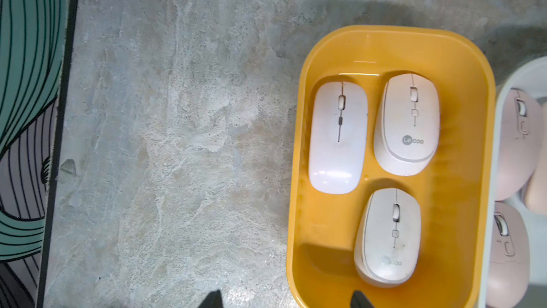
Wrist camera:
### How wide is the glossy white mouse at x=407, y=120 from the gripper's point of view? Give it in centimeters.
6.0 cm

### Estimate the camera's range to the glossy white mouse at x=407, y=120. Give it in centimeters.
23.6 cm

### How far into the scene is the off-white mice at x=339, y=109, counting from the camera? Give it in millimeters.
245 mm

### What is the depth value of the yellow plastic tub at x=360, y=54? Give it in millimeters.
232 mm

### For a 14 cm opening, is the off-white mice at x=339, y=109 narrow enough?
yes

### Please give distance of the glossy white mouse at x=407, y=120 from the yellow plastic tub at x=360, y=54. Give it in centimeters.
7.7 cm

